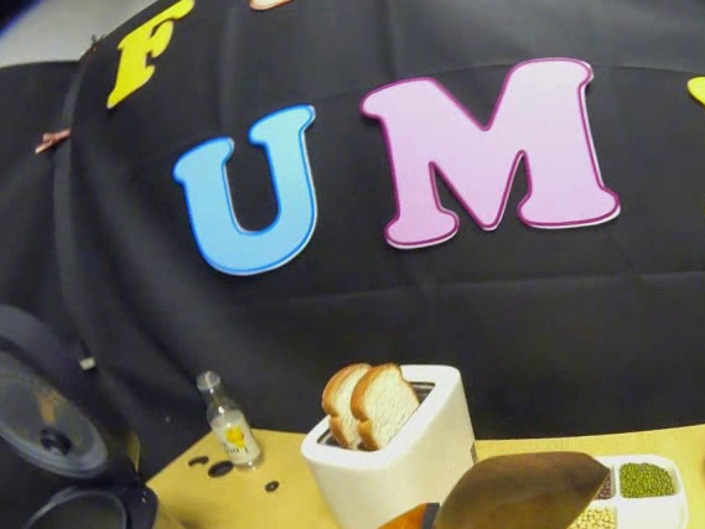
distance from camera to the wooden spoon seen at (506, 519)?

62 mm

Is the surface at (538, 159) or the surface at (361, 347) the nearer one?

the surface at (538, 159)

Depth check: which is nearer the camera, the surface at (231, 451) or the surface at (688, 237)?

the surface at (688, 237)

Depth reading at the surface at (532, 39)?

509 mm

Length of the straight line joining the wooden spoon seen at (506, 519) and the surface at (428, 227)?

563 mm

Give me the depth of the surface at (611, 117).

487 mm

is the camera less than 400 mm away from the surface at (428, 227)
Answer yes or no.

no

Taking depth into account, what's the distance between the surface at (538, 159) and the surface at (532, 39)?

250 mm

